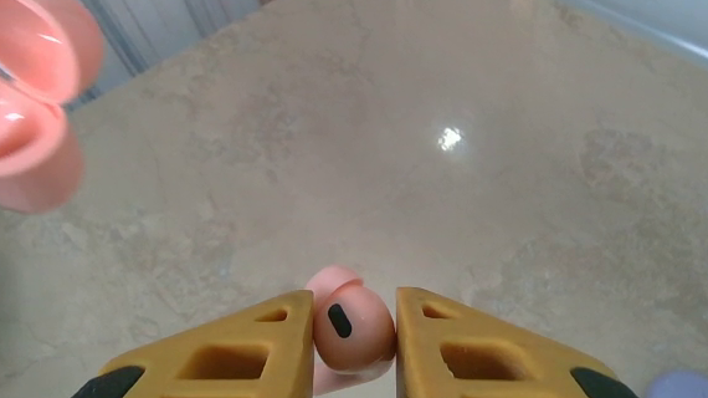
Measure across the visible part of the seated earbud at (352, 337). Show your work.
Actual size ≈ 2.4 cm
Edges: (347, 269), (356, 383)
Apparent size = √((356 - 347)² + (383 - 269)²) = 114 px
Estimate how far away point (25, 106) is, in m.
0.103
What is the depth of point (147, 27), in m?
0.688
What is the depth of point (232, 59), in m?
0.634
